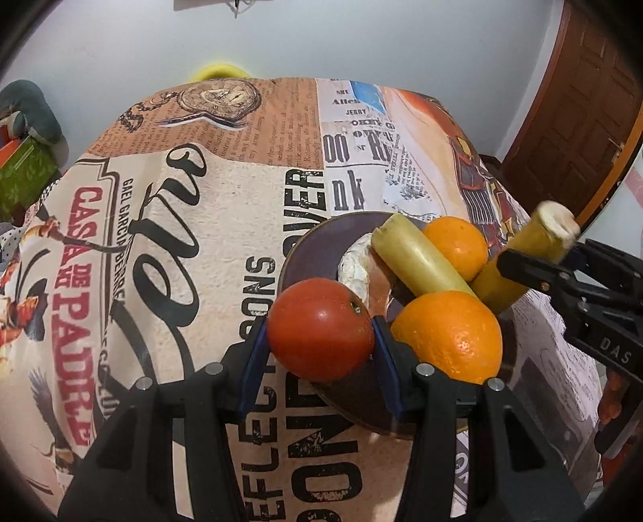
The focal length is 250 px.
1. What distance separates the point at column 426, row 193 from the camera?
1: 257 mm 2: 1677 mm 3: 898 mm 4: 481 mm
1
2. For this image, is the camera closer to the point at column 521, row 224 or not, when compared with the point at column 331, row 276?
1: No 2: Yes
1
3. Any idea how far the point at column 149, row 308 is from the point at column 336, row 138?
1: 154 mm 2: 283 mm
2
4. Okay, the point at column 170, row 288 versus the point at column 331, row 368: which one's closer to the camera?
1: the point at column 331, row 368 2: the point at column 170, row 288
1
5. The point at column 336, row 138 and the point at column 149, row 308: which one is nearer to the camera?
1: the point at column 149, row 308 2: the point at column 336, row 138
1
